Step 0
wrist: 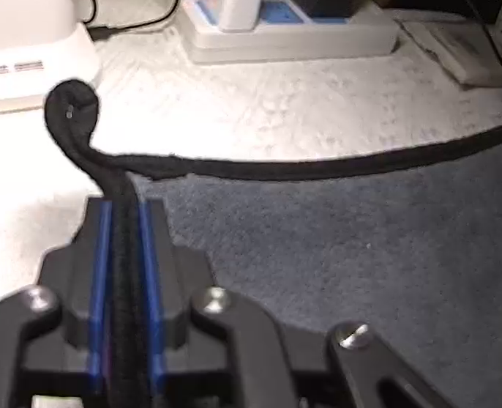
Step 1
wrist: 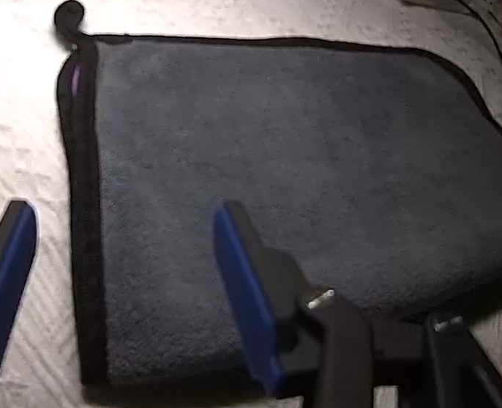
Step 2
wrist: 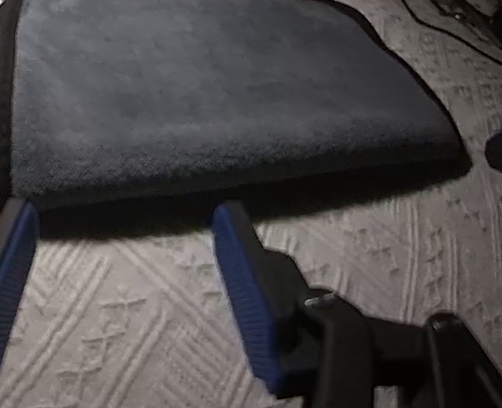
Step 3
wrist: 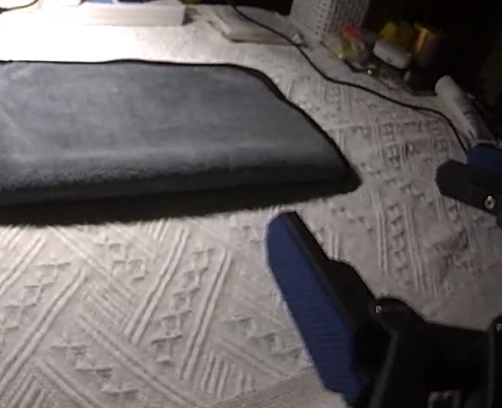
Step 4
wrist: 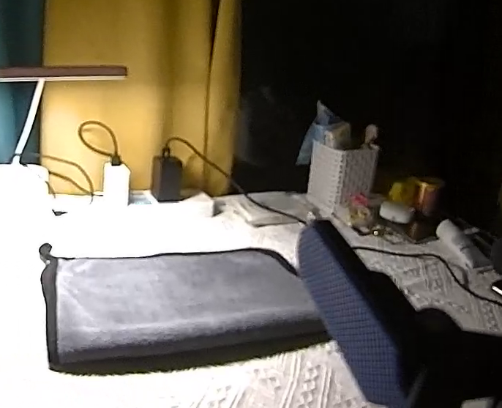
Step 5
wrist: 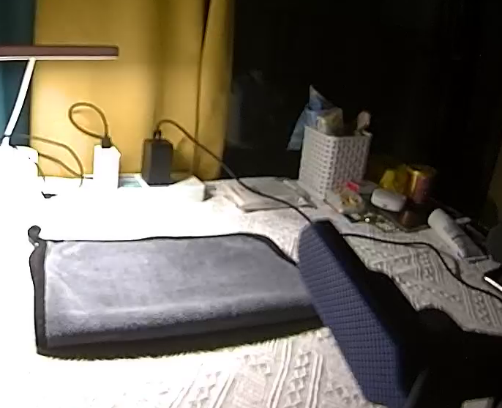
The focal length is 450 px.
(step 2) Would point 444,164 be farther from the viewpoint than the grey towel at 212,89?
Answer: Yes.
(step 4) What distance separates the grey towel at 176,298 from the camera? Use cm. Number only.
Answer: 48.2
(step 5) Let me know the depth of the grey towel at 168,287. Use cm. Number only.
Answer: 46.7
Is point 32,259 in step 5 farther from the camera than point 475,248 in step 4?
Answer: No.
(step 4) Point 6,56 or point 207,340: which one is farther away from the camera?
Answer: point 6,56
